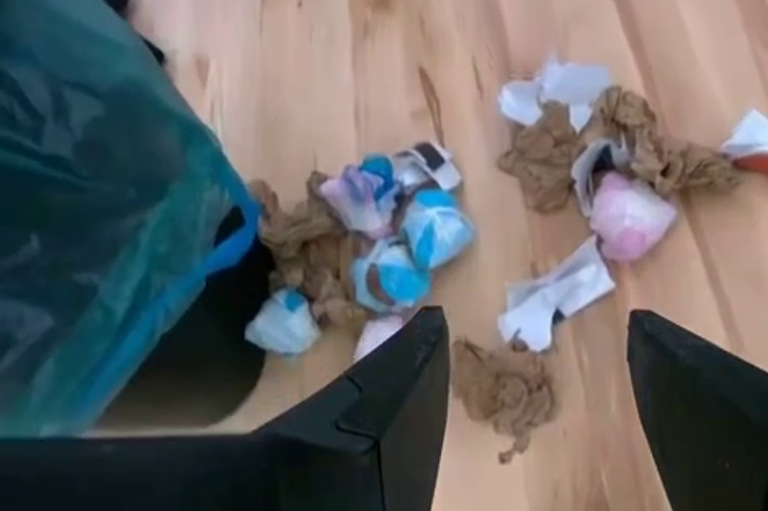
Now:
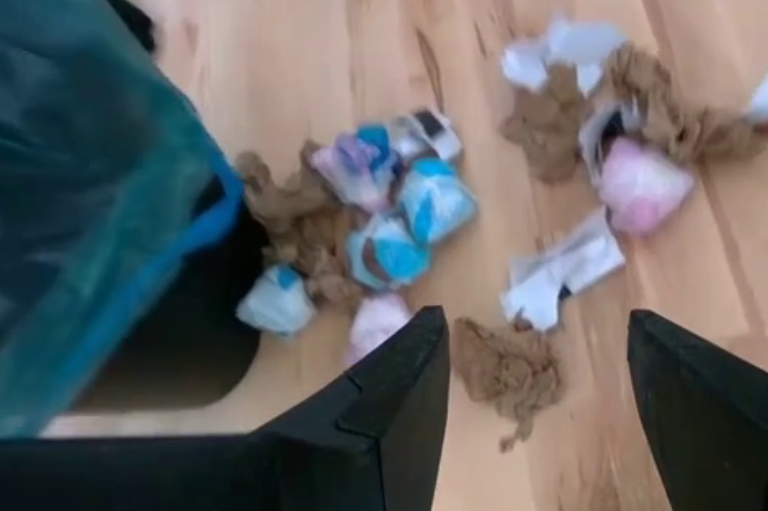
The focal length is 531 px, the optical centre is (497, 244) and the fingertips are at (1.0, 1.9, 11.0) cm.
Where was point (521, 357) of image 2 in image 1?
[517, 376]
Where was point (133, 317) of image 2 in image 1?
[159, 335]
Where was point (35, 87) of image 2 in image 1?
[86, 124]
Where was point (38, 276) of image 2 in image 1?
[78, 296]
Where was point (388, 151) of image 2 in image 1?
[391, 181]
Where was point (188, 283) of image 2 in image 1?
[207, 304]
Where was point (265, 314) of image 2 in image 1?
[272, 335]
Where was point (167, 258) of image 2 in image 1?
[192, 280]
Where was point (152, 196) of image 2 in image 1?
[179, 222]
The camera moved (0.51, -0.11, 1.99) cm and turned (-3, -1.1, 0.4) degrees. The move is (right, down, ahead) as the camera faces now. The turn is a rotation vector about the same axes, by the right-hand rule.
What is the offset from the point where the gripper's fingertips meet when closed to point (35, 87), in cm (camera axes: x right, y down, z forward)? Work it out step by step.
Same point in image 1: (86, 124)
Lens distortion: small
With the camera's turn undone = (86, 124) rotated by (3, 1.1, -0.4) degrees = (96, 99)
Shift in x = 96 − 35 = 61 px
Pixels from centre = 96 − 497 = -401 px
Depth = (focal length × move right − pixels from centre × move ahead) ÷ shift = (531 × 0.51 − (-401) × 1.99) ÷ 61 = (270.81 − (-797.99)) ÷ 61 = 1068.8 ÷ 61 = 17.5 cm
Right of the camera ≈ -15.5 cm
Down from the camera ≈ -5.3 cm
Offset = (right, down, depth) − fingertips = (-15.5, -5.3, 17.5) − (1.0, 1.9, 11.0) = (-16.5, -7.2, 6.5) cm
If I closed now, would that point be between the fingertips? no
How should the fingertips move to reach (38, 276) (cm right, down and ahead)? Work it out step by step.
Same point in image 1: (78, 296)
Lens distortion: small
With the camera's turn undone = (78, 296) rotated by (3, 1.1, -0.4) degrees = (96, 270)
Shift in x = 96 − 38 = 58 px
Pixels from centre = 96 − 497 = -401 px
Depth = (focal length × move right − pixels from centre × move ahead) ÷ shift = (531 × 0.51 − (-401) × 1.99) ÷ 58 = (270.81 − (-797.99)) ÷ 58 = 1068.8 ÷ 58 = 18.4 cm
Right of the camera ≈ -16.2 cm
Down from the camera ≈ 1.1 cm
Offset = (right, down, depth) − fingertips = (-16.2, 1.1, 18.4) − (1.0, 1.9, 11.0) = (-17.2, -0.8, 7.4) cm
If I closed now, would that point be between the fingertips? no
